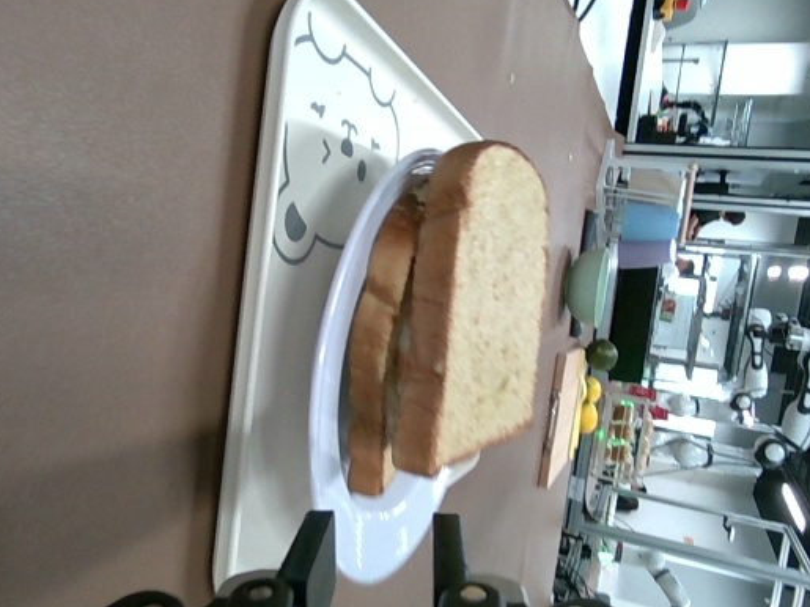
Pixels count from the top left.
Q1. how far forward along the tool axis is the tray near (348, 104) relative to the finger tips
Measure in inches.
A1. 5.2

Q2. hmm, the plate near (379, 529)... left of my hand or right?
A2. left

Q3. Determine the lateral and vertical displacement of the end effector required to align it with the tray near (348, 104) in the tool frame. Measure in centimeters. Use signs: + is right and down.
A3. [-2.4, -16.0]

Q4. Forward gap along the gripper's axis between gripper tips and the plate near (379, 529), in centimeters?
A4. 14.6

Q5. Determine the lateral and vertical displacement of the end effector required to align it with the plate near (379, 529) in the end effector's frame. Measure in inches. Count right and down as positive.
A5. [-0.5, 1.9]

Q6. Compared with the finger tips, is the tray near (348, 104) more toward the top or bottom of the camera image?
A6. top

